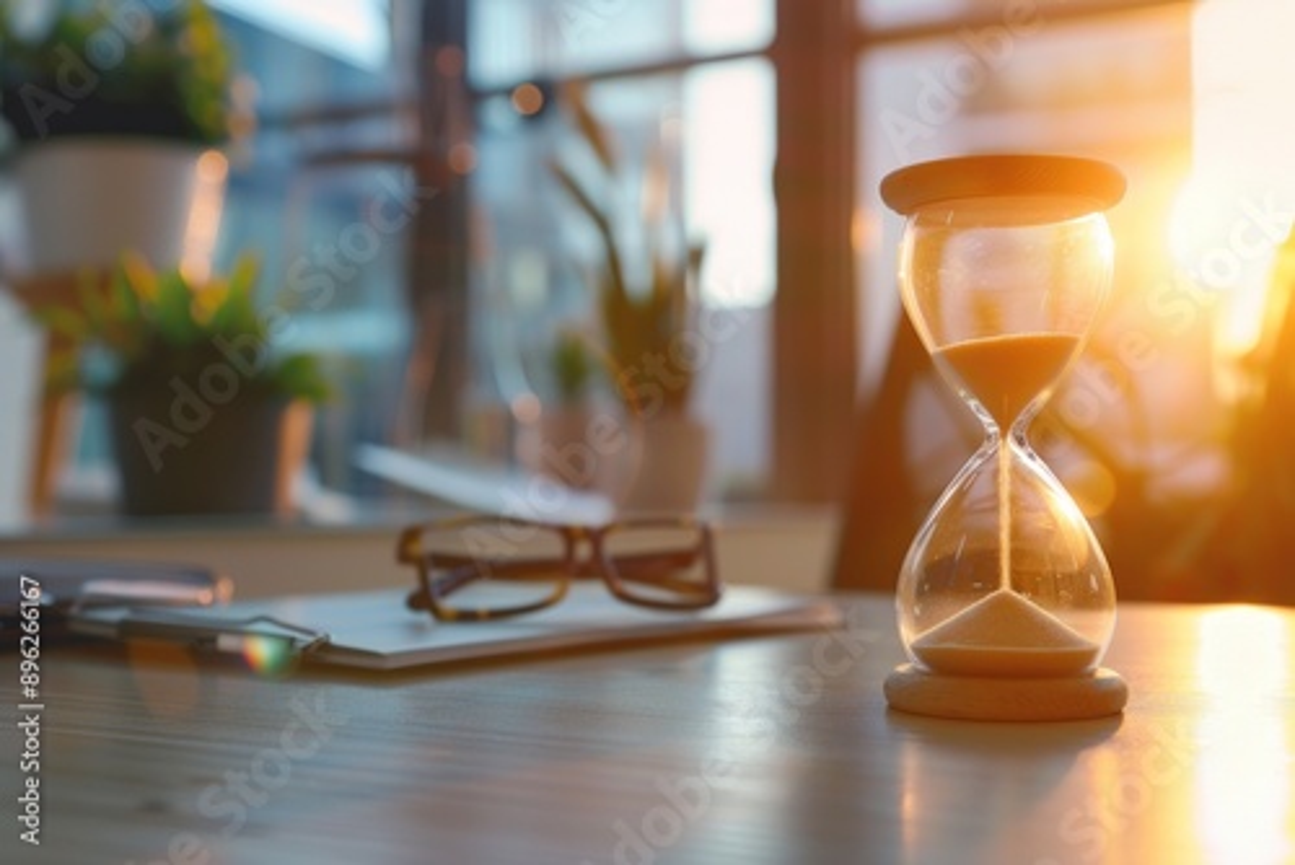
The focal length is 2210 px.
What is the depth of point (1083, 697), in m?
0.762
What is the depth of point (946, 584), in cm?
80.2
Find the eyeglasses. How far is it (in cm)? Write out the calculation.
Location: (552, 563)
Edge pixels: (400, 560), (713, 563)
Apparent size = sqrt((713 - 400)**2 + (563 - 560)**2) = 313 px
Real size ~ 15.7 cm
Depth = focal length * real size / apparent size = 2210 * 15.7 / 313 = 110.9 cm
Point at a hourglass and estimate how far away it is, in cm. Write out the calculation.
Location: (1006, 503)
Edge pixels: (1006, 156), (1006, 716)
Apparent size = 716 - 156 = 560 px
Real size ~ 20.1 cm
Depth = focal length * real size / apparent size = 2210 * 20.1 / 560 = 79.3 cm
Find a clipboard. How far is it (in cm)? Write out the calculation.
Location: (451, 640)
Edge pixels: (78, 630), (840, 620)
Apparent size = sqrt((840 - 78)**2 + (630 - 620)**2) = 762 px
Real size ~ 33.4 cm
Depth = focal length * real size / apparent size = 2210 * 33.4 / 762 = 96.9 cm
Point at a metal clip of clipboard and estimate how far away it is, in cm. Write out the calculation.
Location: (195, 628)
Edge pixels: (73, 620), (327, 638)
Apparent size = sqrt((327 - 73)**2 + (638 - 620)**2) = 255 px
Real size ~ 10.6 cm
Depth = focal length * real size / apparent size = 2210 * 10.6 / 255 = 91.9 cm
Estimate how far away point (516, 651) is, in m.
0.932
